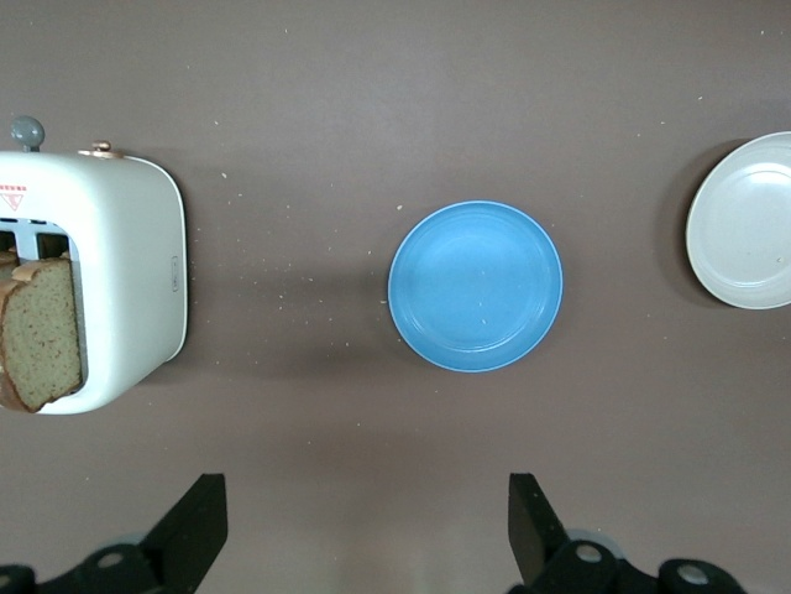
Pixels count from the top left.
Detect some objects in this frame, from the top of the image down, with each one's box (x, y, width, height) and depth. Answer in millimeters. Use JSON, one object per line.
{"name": "white plate", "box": [686, 132, 105, 177], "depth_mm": 553}
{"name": "white toaster", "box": [0, 144, 188, 271], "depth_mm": 402}
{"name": "blue plate", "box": [388, 200, 174, 172], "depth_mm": 563}
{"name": "bread slice", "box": [0, 250, 19, 30], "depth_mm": 382}
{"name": "bread slice", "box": [0, 257, 83, 155], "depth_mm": 362}

